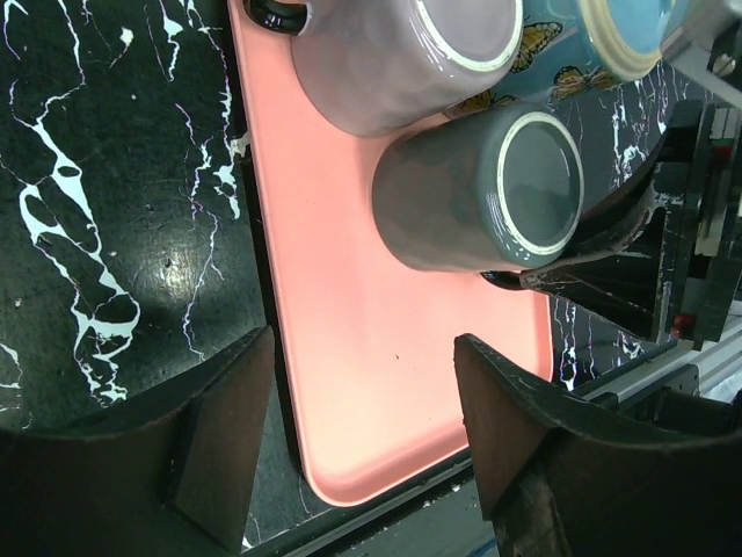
Question: left or right for the mug located at (478,194)
Tell me briefly.
Answer: Right.

Question: Find the distance between the pink tray located at (369,325) and the camera. Tell me briefly.
Answer: It's 0.273 m away.

Question: Given the gripper's current pointing direction, how far ahead of the fingertips is the mug located at (478,194)? Tell me briefly.
Answer: Still 0.086 m.

